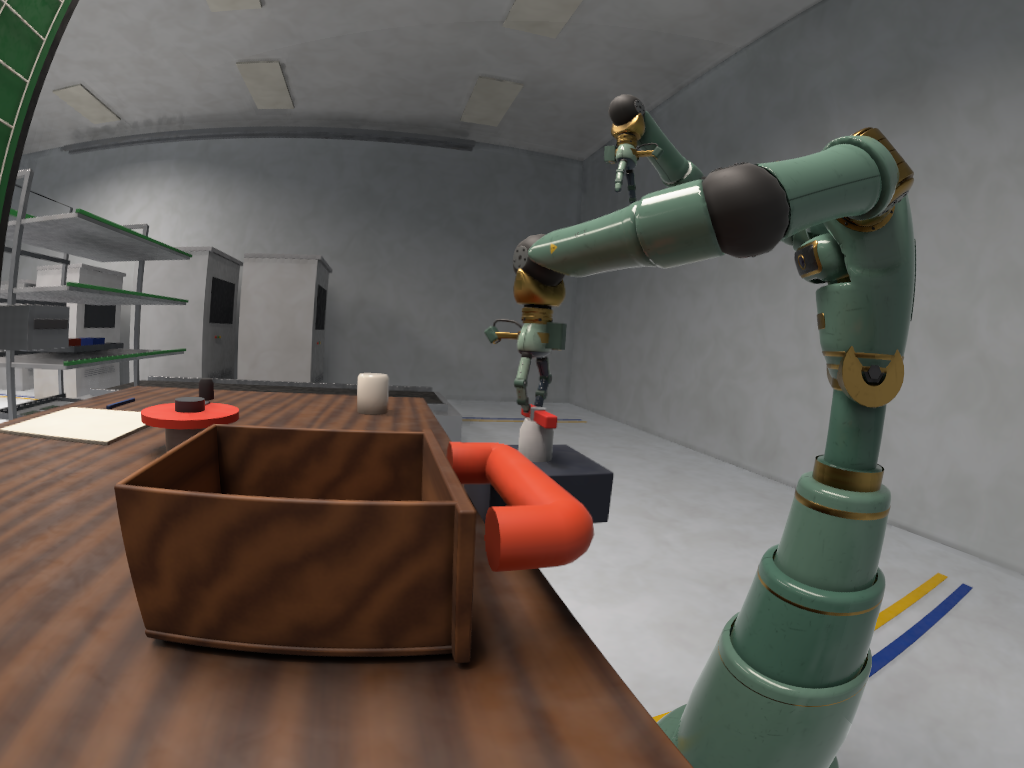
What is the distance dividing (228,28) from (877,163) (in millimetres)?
5647

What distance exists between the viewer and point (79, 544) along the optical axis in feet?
0.908

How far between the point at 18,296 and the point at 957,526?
5.351 meters

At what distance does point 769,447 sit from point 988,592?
2.310 metres

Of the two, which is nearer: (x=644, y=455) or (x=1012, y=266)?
(x=1012, y=266)

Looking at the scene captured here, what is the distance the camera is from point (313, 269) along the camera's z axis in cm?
480.7

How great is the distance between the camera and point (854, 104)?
2.372m

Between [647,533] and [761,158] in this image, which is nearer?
[647,533]

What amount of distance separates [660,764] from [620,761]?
2.1cm

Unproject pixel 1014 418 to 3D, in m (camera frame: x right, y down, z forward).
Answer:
(2.780, 0.191, 1.456)

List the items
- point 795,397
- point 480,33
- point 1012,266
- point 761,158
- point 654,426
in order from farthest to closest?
point 654,426 > point 480,33 > point 761,158 > point 795,397 > point 1012,266

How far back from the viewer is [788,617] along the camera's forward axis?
544 millimetres

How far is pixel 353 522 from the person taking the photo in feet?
0.761

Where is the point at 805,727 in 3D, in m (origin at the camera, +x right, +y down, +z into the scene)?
(0.457, 0.535, 0.475)

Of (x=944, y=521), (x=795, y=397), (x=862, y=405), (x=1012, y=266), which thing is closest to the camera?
(x=862, y=405)

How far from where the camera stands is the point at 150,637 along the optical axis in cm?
19.8

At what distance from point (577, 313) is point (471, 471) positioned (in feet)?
23.759

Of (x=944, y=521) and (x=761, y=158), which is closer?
(x=944, y=521)

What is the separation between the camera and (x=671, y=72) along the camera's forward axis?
4191mm

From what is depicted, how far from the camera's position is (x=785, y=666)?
52.7 centimetres

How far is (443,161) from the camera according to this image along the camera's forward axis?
667.4 cm

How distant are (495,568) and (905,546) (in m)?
2.967

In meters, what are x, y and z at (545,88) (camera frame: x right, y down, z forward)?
(0.418, -3.687, 4.951)
